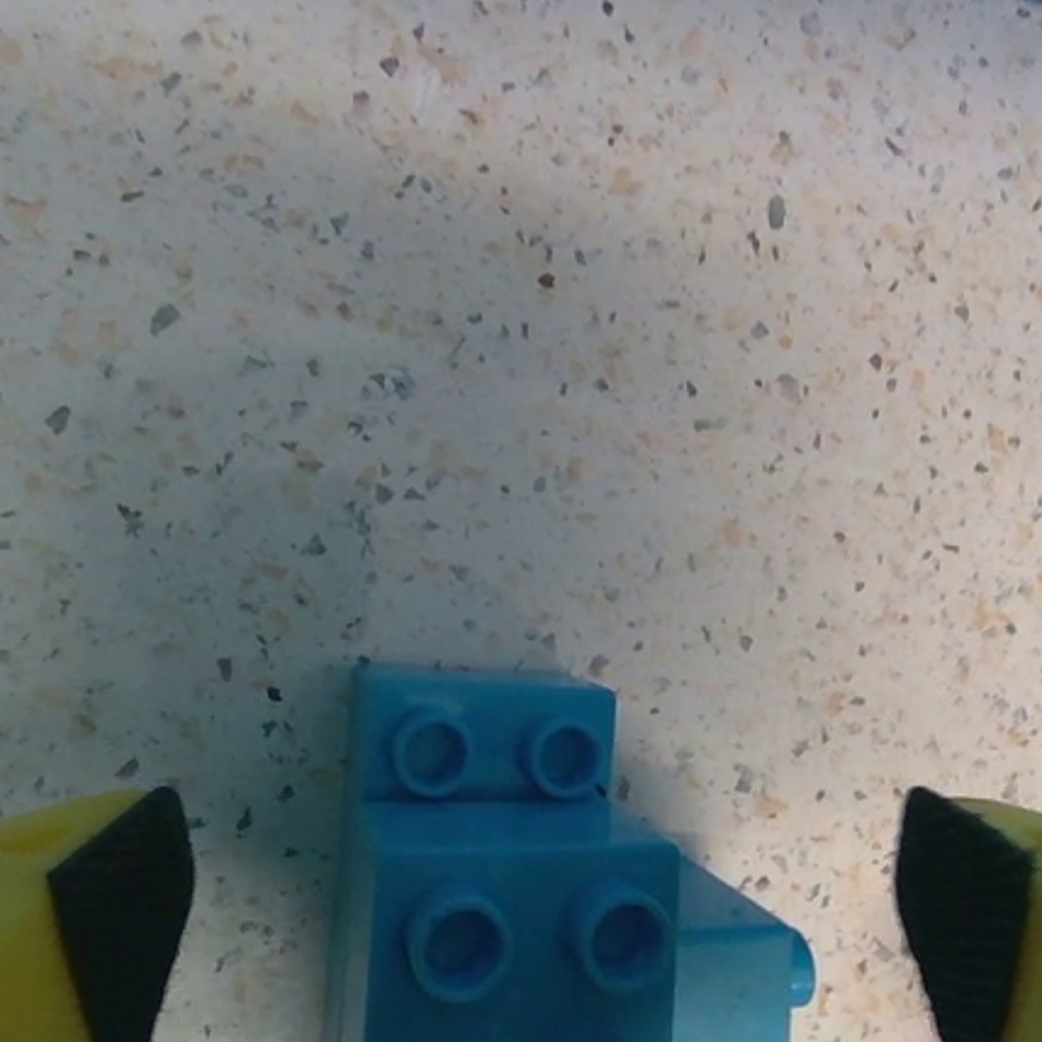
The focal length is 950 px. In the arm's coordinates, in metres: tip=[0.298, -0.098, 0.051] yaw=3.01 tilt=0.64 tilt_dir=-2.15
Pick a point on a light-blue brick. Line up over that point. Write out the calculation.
Light-blue brick: at (483, 911)
Going straight down, the gripper lands at: (513, 817)
Gap right in the picture ~ -0.005 m
Gap up in the picture ~ -0.009 m
Picture right, in the arm's axes = (cos(yaw), sin(yaw)) = (cos(3.01), sin(3.01)) = (-0.991, 0.131)
Picture up, in the arm's axes = (-sin(yaw), cos(yaw)) = (-0.131, -0.991)
Move = gap right * picture right + gap up * picture up = -0.005 * (-0.991, 0.131) + (-0.009) * (-0.131, -0.991) = (0.006, 0.008) m
Goal = tip + move = (0.298, -0.098) + (0.006, 0.008) = (0.304, -0.090) m
Distance to move = sqrt(0.006**2 + 0.008**2) = 0.010 m
Already lined up (within 0.02 m)? 0.010 < 0.02, so yes
